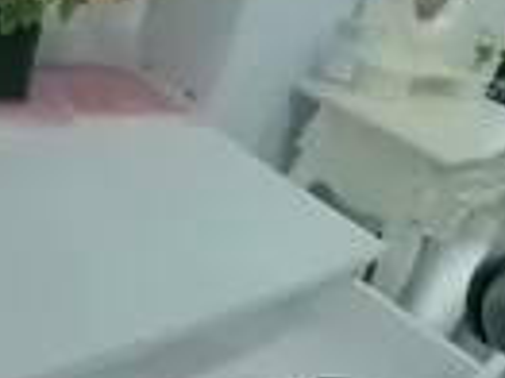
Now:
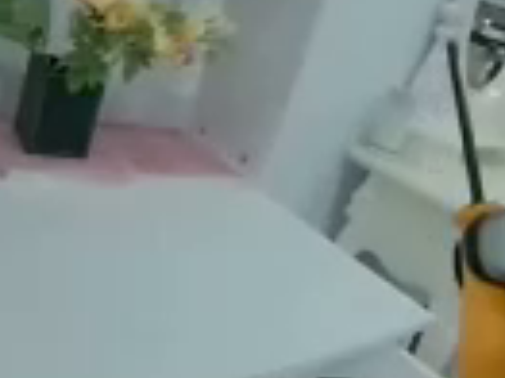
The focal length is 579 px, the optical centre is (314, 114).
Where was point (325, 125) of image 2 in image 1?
[273, 58]
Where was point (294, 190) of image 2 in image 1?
[244, 124]
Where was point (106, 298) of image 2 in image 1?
[51, 246]
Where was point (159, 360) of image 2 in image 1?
[109, 306]
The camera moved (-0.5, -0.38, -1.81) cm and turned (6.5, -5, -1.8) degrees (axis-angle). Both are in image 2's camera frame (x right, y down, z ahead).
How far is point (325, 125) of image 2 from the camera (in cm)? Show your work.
In image 1: (273, 58)
Lens distortion: small
Without the rotation = (273, 58) rotated by (-6.5, 5, 1.8) degrees = (324, 123)
Shift in y = 123 - 125 = -2 px, too small to triangulate
Estimated depth ≈ 139.3 cm
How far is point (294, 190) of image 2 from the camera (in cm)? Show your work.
In image 1: (244, 124)
Lens distortion: small
Without the rotation = (244, 124) rotated by (-6.5, 5, 1.8) degrees = (293, 188)
Shift in y = 188 - 190 = -2 px, too small to triangulate
Estimated depth ≈ 141.1 cm
